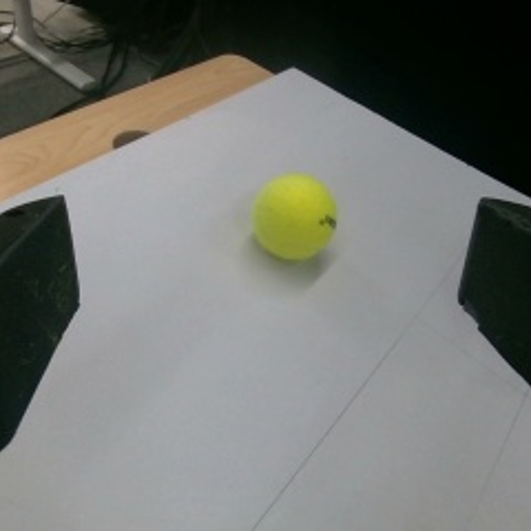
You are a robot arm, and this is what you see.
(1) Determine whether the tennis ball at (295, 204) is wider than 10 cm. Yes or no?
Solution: No
